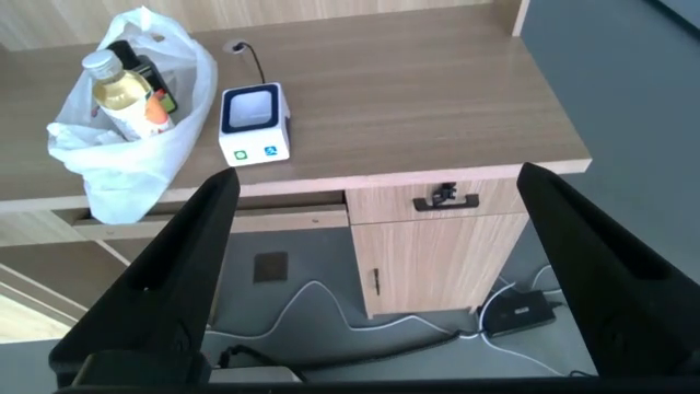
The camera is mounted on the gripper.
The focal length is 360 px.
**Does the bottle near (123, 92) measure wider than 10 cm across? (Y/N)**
N

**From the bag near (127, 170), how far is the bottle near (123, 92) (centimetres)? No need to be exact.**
They're about 10 cm apart.

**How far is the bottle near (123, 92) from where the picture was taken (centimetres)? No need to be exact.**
47 cm, roughly.

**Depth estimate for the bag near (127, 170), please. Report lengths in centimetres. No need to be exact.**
Around 48 cm.

